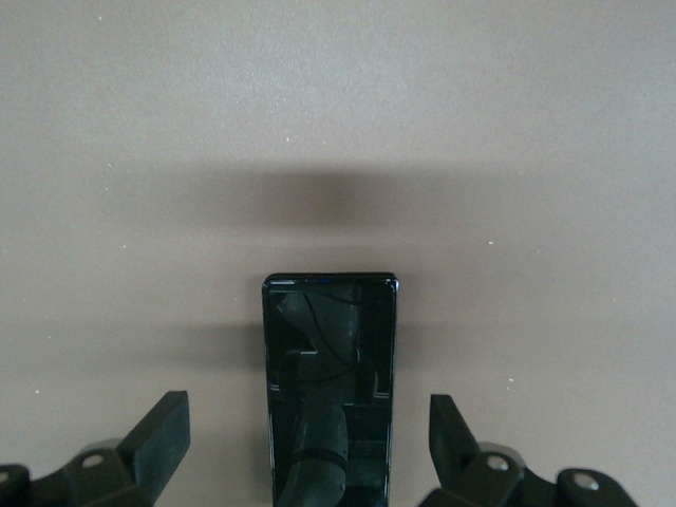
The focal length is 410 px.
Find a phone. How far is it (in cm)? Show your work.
Position in the image: (330, 322)
Edges: (267, 389), (392, 389)
Apparent span = 392 − 267 = 125 px
True span ≈ 6.9 cm
Distance from the camera = focal length × true span / apparent span = 410 × 6.9 / 125 = 22.6 cm
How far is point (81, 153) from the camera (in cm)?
19.8
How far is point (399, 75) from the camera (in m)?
0.19
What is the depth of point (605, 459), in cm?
25.7
